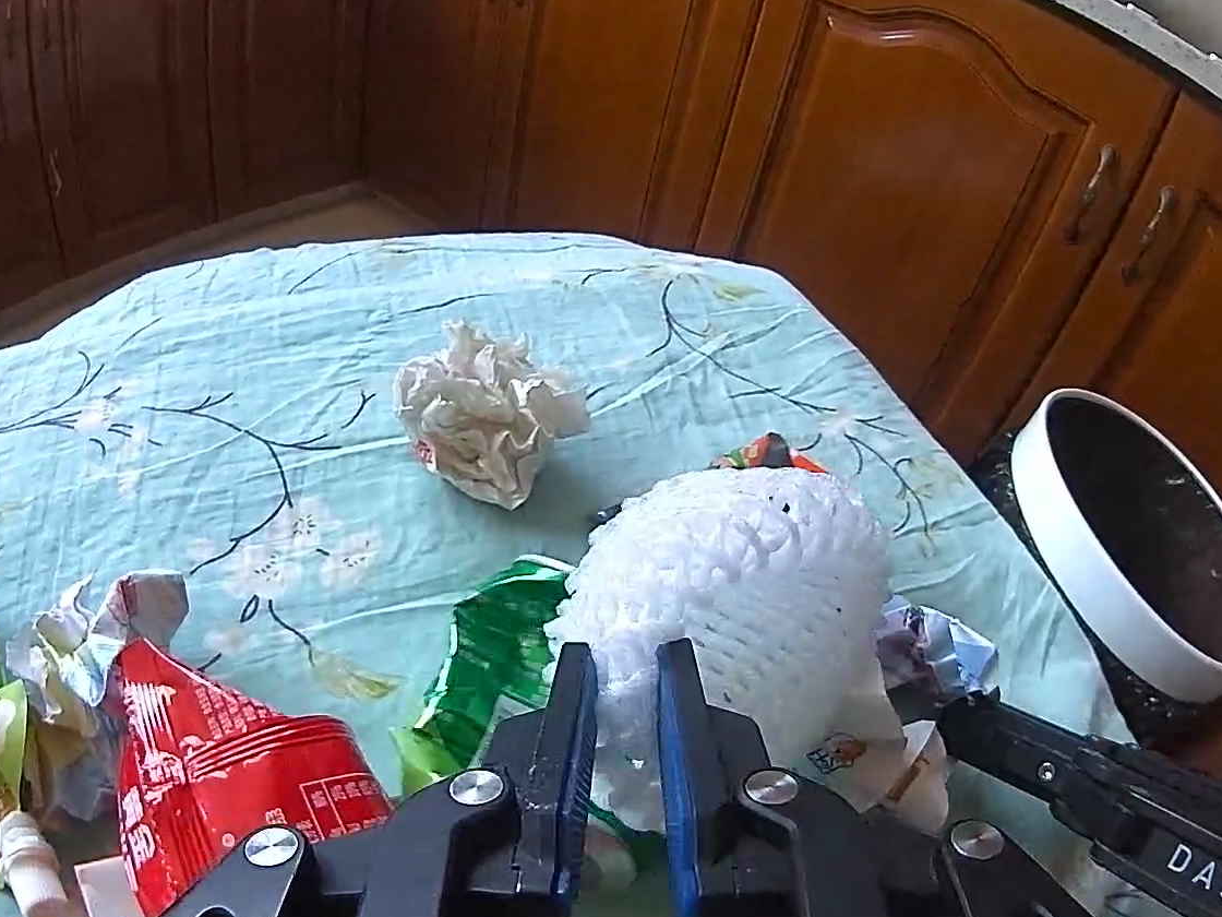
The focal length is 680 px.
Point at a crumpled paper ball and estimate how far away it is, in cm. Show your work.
Location: (488, 417)
Edges: (420, 356), (544, 463)
Span in pixels = √((544 - 420)² + (463 - 356)²) = 164 px
Real span ≈ 5.7 cm
Distance = focal length × real span / span in pixels = 680 × 5.7 / 164 = 23.6 cm
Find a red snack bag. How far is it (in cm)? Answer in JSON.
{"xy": [215, 755], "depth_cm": 10.8}
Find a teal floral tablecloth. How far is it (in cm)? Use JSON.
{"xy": [237, 428], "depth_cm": 24.1}
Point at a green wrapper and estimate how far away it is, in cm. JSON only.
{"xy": [488, 668], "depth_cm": 16.5}
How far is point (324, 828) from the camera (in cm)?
10.6
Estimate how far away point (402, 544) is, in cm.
22.1
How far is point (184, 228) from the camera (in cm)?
109.7
